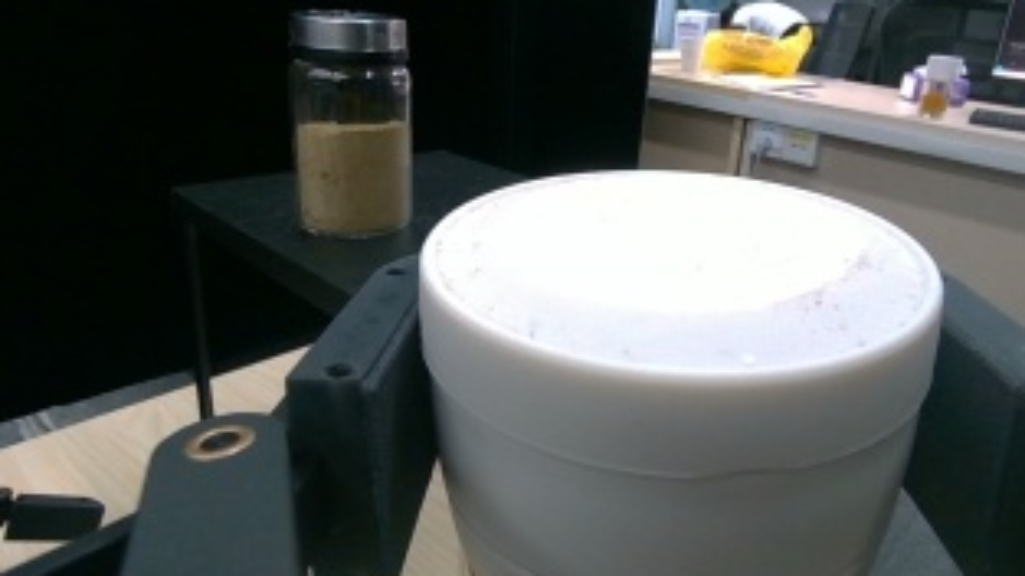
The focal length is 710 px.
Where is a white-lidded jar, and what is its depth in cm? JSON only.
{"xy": [682, 319], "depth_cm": 6.6}
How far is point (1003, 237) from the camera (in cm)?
134.8
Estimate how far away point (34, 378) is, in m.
1.14
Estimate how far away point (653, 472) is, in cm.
6.2
